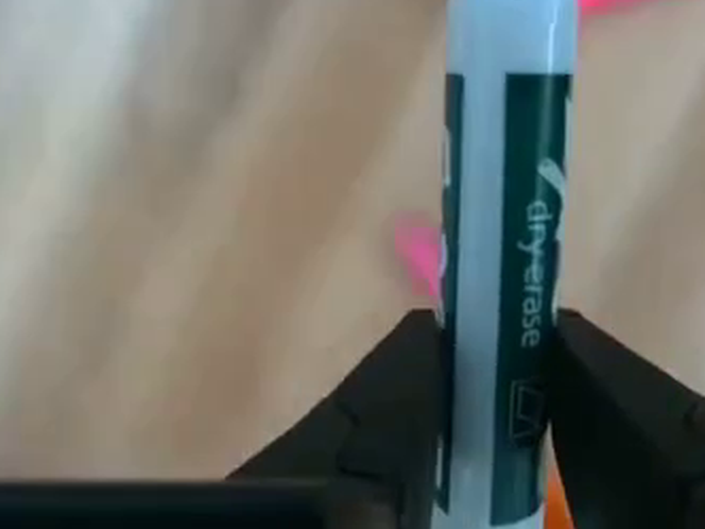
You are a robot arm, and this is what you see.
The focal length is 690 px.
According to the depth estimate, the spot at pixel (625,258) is 233 millimetres from the camera.
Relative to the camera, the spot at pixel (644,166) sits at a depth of 226 millimetres.
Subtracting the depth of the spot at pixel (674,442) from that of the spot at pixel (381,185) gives 153 millimetres.
